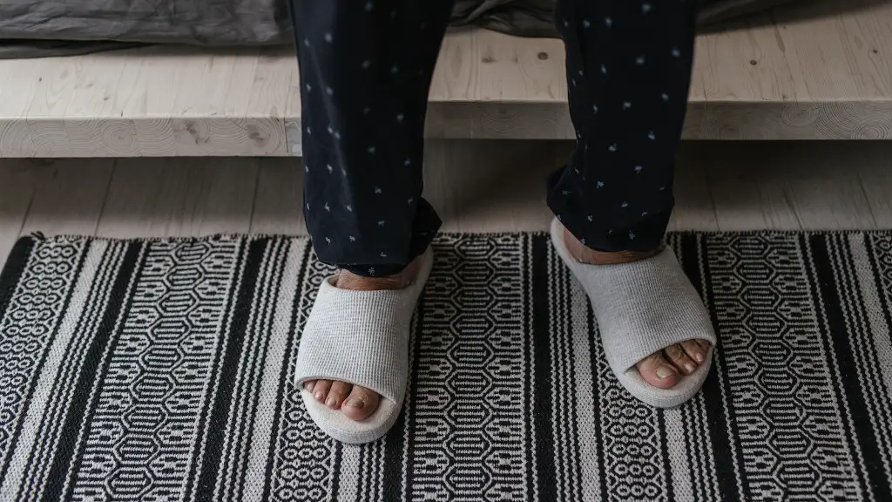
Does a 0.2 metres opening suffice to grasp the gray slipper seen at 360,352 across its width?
Yep
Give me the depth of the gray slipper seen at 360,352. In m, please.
About 1.40 metres
